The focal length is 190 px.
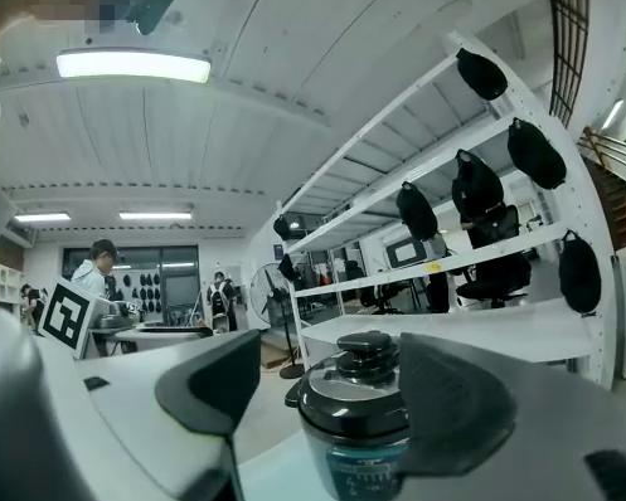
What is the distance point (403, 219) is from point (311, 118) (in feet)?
5.533

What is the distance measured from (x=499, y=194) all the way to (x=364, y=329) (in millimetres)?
1238

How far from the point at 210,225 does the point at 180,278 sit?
1.498m

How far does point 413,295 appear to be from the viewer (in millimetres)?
3041

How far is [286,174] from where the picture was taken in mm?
2979

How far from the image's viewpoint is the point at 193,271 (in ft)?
14.311

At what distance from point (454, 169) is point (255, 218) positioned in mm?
4396

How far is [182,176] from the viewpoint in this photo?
2464 millimetres

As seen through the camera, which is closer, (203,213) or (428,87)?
(428,87)

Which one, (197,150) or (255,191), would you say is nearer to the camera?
(197,150)

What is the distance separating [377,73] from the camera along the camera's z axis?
1.376 meters

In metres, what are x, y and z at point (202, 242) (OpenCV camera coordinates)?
(-2.801, -0.190, 4.495)

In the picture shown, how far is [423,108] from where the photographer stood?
2.694ft

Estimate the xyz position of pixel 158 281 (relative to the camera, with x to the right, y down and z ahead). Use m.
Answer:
(-3.706, 0.756, 3.899)

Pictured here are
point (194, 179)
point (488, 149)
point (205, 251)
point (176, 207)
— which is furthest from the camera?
point (205, 251)

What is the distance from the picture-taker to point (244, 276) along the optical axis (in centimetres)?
471.2

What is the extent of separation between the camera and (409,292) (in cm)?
329.2
